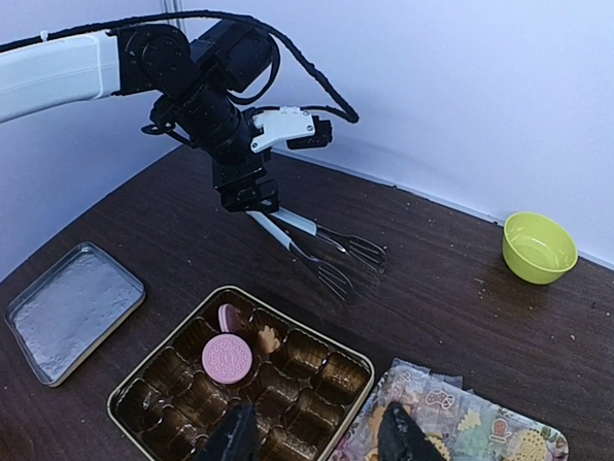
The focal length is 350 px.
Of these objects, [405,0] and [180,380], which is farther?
[405,0]

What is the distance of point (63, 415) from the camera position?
11.26 inches

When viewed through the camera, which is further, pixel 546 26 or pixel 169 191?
pixel 169 191

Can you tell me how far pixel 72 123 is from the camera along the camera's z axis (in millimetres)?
520

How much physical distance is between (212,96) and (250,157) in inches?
3.48

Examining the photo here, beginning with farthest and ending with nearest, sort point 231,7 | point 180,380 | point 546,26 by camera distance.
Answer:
1. point 231,7
2. point 546,26
3. point 180,380

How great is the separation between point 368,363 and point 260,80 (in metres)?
0.54

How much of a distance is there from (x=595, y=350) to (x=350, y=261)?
34.8 centimetres

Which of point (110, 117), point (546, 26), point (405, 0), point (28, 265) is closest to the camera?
point (546, 26)

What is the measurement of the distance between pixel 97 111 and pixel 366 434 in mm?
672

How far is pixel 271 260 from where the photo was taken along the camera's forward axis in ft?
1.49

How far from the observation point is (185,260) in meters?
0.46

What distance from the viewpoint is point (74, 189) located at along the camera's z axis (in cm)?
56.8

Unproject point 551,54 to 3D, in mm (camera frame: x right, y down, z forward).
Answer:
(311, -225, 330)

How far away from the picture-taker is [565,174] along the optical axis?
1.333 ft

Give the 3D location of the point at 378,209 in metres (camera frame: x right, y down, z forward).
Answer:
(0.108, -0.031, 0.521)

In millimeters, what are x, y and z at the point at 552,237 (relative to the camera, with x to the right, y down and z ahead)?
(349, 10, 412)

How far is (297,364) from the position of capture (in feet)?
1.02

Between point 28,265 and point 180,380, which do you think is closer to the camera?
point 180,380

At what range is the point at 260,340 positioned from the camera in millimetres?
323

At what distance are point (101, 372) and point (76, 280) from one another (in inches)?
6.67

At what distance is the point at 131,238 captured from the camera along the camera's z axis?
495 millimetres

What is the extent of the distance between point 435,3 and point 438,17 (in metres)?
0.02
